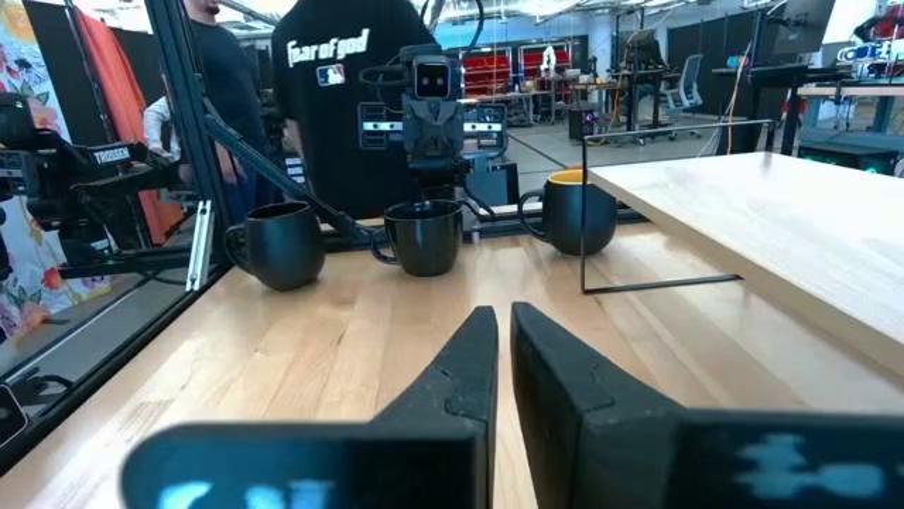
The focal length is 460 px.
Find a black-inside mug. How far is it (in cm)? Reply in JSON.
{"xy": [421, 224], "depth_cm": 59.2}
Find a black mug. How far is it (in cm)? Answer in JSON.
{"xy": [280, 255], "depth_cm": 60.2}
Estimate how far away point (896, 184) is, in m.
0.34
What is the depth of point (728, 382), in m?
0.37
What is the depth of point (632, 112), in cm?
430.8
